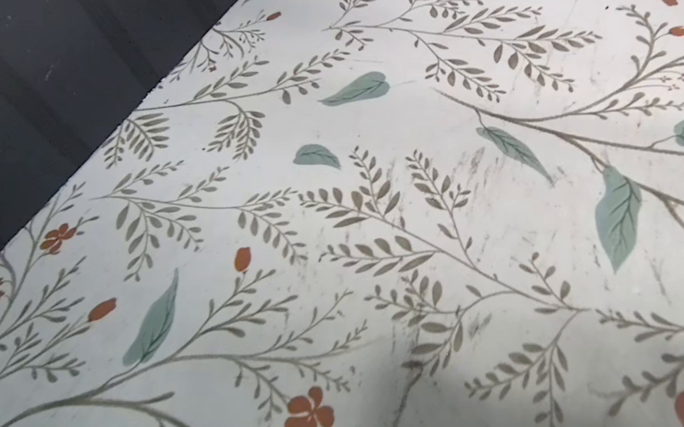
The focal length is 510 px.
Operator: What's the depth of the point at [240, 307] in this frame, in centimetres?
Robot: That's 19.6 centimetres.
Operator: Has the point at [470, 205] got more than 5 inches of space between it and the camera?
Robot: Yes.
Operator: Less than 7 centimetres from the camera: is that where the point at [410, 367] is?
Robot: No.
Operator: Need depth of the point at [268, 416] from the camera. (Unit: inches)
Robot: 6.7 inches or so.
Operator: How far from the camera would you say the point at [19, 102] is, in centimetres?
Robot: I'd say 29.6 centimetres.
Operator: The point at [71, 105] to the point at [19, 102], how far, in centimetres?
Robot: The distance is about 2.3 centimetres.
